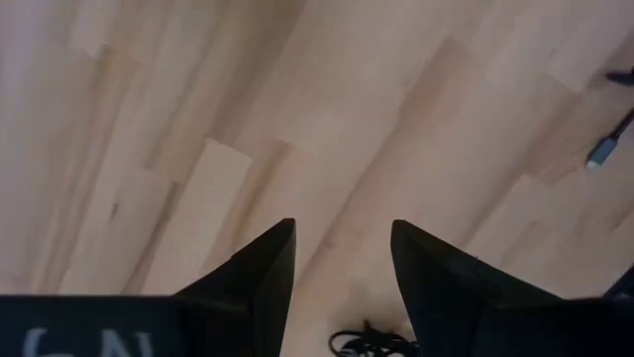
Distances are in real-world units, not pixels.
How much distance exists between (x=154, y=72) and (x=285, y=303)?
230mm

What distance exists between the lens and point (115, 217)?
0.29 m

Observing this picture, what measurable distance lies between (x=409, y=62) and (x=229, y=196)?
0.19 meters

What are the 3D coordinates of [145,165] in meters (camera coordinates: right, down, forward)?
(-0.150, -0.014, 0.274)

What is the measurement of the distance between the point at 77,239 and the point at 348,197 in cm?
25.5

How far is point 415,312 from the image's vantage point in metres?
0.09

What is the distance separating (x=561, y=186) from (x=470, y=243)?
0.10 metres

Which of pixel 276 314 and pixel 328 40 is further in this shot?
pixel 328 40

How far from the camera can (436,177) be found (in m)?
0.30

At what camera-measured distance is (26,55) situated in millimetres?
236

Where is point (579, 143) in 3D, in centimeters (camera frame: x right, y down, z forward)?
(24.8, -3.7, 30.2)

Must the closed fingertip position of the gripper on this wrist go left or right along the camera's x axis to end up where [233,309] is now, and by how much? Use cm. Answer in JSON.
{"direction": "left", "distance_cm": 2.4}

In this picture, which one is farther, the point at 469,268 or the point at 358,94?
the point at 358,94

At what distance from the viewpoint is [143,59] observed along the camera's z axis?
244mm

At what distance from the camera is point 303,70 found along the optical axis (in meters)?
0.26

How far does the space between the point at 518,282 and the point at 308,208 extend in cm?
24.4

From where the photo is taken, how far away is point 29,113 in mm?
251

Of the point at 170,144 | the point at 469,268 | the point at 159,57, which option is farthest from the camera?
the point at 170,144

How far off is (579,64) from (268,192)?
0.29m

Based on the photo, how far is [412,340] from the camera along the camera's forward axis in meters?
0.38

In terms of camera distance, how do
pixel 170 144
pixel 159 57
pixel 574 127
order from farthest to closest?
pixel 574 127 → pixel 170 144 → pixel 159 57

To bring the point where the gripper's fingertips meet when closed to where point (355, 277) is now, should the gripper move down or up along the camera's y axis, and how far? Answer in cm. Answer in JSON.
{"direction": "down", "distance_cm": 8.2}

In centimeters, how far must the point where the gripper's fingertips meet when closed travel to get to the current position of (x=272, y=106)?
18.2

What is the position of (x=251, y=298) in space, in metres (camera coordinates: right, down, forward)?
(-0.012, 0.021, 0.058)

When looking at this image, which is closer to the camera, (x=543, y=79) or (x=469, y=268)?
(x=469, y=268)

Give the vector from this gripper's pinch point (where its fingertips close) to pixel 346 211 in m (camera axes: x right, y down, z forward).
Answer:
(0.016, 0.010, 0.199)

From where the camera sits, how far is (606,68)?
0.28 m
